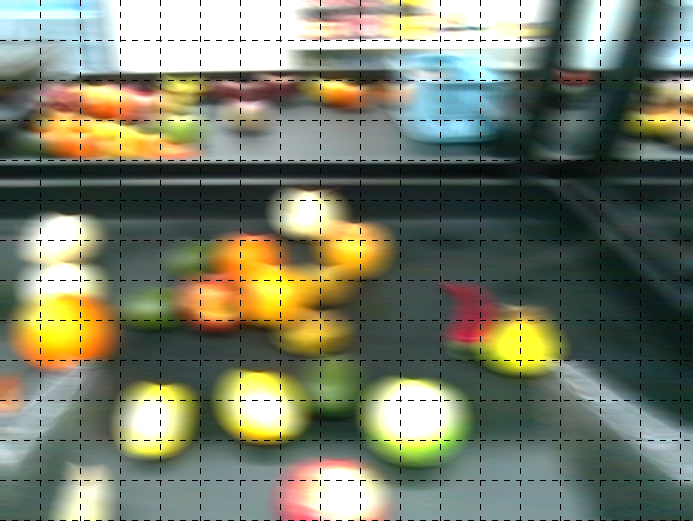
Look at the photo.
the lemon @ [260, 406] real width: 70 millimeters
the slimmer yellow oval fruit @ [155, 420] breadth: 58 millimeters
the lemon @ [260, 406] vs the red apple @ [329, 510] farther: The lemon
